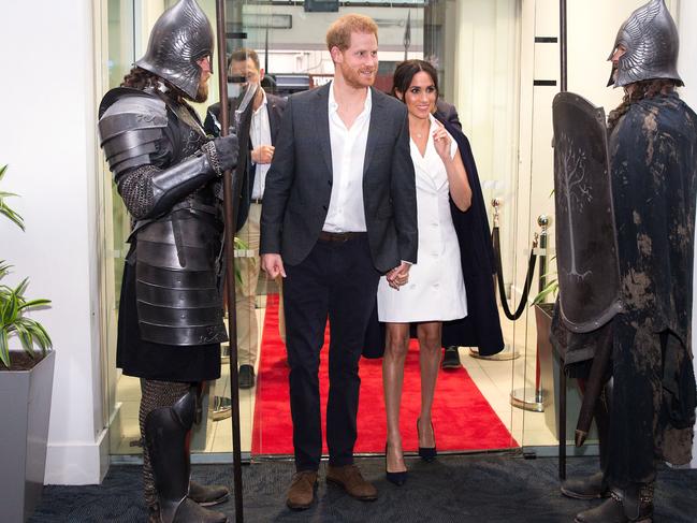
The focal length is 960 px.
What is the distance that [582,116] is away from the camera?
9.39ft

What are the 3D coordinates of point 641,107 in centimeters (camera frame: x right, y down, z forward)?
(87, -46, 285)

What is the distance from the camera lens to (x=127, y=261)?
111 inches

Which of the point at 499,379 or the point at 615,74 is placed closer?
the point at 615,74

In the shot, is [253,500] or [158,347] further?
[253,500]

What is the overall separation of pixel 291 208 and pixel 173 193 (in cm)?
65

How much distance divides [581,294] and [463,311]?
2.31 ft

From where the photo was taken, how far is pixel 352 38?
312 cm

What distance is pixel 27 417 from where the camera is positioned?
118 inches

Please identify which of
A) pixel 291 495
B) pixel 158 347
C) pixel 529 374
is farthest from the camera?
pixel 529 374

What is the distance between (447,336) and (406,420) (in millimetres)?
442

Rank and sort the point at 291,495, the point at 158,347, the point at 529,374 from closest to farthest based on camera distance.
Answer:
1. the point at 158,347
2. the point at 291,495
3. the point at 529,374

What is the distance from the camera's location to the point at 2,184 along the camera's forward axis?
3348mm

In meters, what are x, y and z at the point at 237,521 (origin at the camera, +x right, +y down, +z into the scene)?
(-0.33, 0.78, 2.88)

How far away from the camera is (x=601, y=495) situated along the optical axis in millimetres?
3322

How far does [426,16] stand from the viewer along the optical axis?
12.3ft

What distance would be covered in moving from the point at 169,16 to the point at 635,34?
1.41 m

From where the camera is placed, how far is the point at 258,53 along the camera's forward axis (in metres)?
3.56

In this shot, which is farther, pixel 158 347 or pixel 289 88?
pixel 289 88

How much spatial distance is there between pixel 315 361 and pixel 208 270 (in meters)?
0.64

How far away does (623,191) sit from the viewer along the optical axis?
285cm

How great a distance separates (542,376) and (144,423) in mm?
1740

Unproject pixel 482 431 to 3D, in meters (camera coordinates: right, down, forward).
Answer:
(0.56, 0.70, 3.97)
